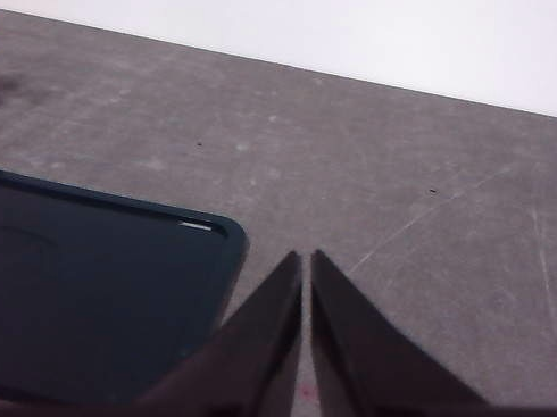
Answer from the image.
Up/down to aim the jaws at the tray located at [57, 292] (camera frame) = down
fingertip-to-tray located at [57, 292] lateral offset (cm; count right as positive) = -14.2
